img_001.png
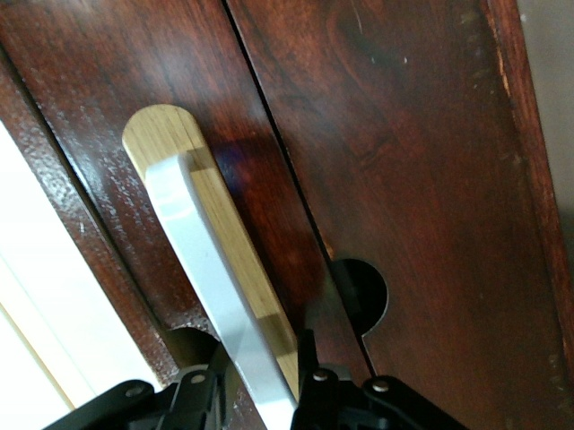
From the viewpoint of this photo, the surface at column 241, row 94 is 13.7 cm away.
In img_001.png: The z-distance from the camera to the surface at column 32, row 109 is 13.1 cm.
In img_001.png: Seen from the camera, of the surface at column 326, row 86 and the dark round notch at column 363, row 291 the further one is the dark round notch at column 363, row 291.
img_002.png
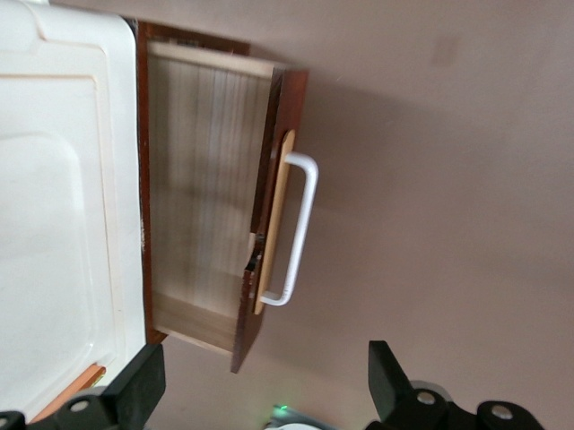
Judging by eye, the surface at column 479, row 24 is 35.4 cm from the camera.
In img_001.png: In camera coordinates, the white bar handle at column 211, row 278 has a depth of 11.7 cm.
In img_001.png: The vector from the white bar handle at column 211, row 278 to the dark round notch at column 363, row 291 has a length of 7.7 cm.
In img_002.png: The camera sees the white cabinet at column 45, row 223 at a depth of 23.2 cm.
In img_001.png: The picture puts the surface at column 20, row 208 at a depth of 13.9 cm.
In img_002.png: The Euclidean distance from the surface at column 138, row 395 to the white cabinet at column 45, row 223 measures 16.7 cm.
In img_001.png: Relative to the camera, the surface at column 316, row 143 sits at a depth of 14.4 cm.
